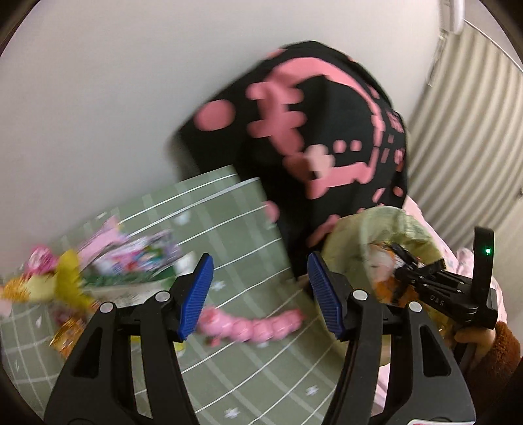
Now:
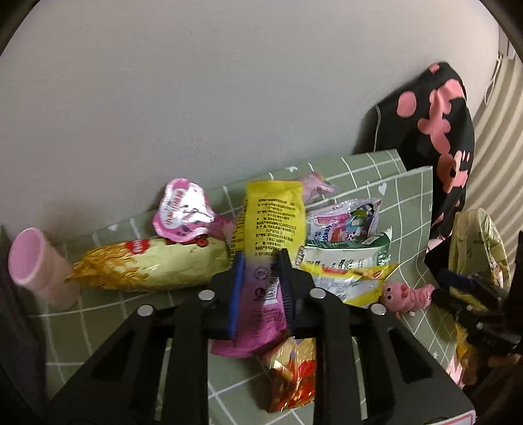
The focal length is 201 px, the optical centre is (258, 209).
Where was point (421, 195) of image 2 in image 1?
[243, 215]
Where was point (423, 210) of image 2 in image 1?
[258, 229]
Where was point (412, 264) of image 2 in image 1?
[269, 289]
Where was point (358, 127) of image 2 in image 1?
[164, 159]
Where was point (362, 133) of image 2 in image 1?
[176, 163]
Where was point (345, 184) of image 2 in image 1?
[142, 222]
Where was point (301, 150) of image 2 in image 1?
[109, 199]
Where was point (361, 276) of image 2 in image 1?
hidden
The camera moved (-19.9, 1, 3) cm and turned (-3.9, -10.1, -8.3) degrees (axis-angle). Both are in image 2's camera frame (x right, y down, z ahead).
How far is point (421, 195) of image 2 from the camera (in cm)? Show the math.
In image 1: (243, 215)
Lens distortion: too large to triangulate
Depth by eye ≈ 21.2 cm
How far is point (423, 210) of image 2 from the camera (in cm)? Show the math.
In image 1: (258, 229)
Lens distortion: too large to triangulate
Depth by eye ≈ 21.9 cm
